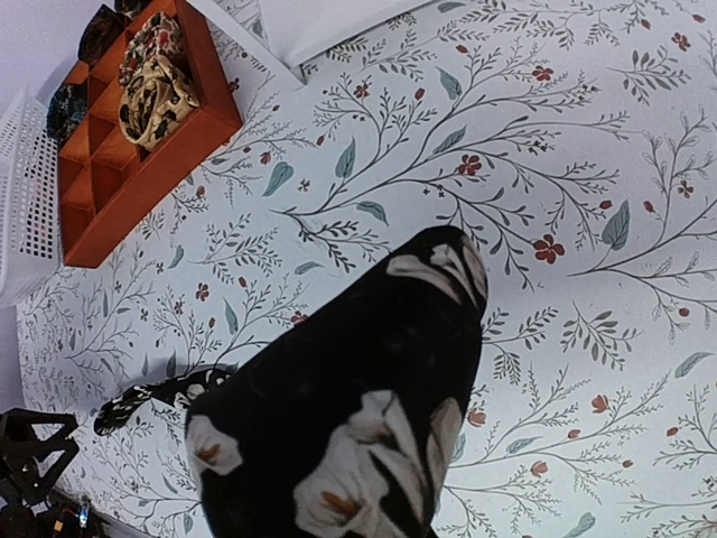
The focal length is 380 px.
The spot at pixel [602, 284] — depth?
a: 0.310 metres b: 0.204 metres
b
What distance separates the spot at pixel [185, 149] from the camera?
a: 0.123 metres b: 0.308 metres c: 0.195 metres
b
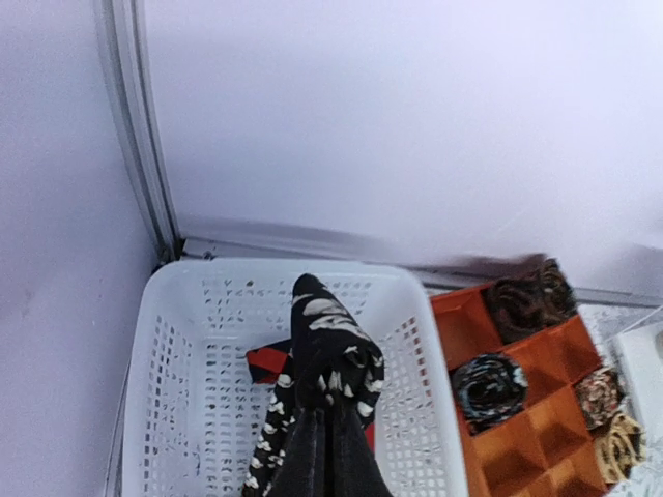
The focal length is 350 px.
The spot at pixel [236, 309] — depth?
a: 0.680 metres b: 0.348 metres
b
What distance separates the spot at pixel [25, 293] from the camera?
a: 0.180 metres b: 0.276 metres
a
